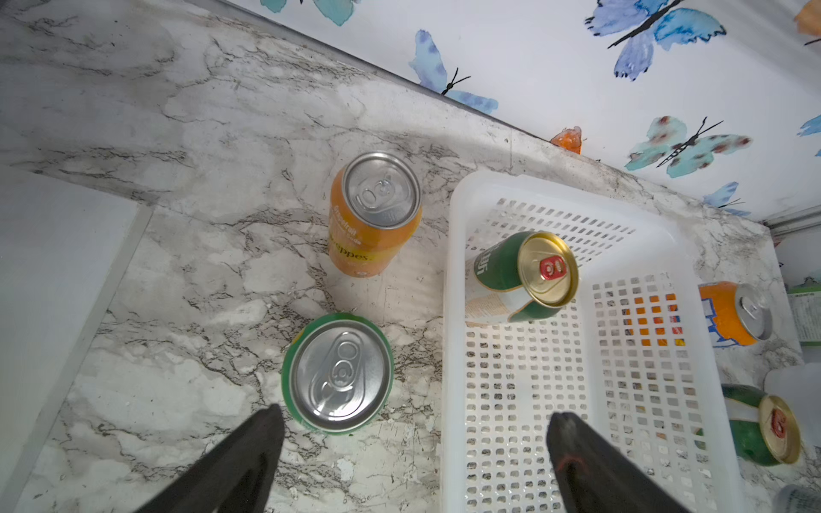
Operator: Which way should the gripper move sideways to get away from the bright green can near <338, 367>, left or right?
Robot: Right
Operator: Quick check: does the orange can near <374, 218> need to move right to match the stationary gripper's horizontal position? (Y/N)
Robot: Y
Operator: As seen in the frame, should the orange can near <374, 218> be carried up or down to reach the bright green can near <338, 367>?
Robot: Down
